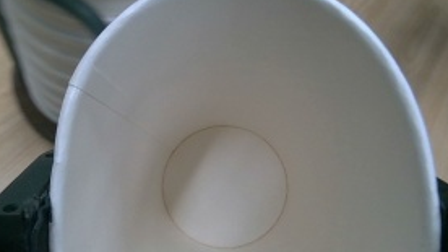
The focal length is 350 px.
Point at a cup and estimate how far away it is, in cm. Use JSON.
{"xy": [242, 186], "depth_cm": 13.5}
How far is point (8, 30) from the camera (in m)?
0.17
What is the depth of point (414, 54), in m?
0.34
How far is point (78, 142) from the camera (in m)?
0.08
